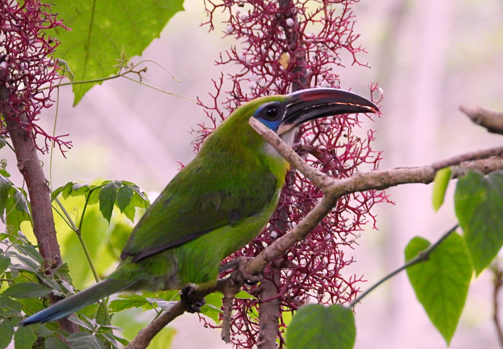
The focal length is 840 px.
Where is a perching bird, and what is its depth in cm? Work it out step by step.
Pixel: (213, 201)
Edges: (25, 324), (342, 90)
Span in the image = sqrt((342 - 25)**2 + (324 - 90)**2) = 394 px
Real span ~ 32.0 cm
Depth = focal length * real span / span in the image = 840 * 32.0 / 394 = 68.2 cm
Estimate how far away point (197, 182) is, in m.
0.721
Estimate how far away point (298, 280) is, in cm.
63.2
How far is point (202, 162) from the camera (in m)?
0.736
